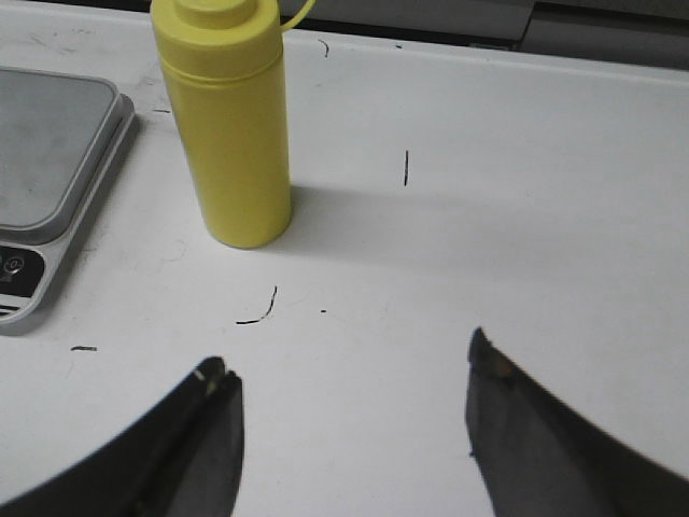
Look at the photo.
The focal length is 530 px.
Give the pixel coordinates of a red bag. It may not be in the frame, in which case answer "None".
None
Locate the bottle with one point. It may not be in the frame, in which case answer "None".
(229, 129)
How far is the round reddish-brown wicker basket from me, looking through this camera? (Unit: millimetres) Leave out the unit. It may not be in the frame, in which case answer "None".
None
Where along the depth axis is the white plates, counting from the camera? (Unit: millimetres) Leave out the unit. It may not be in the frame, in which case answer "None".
None
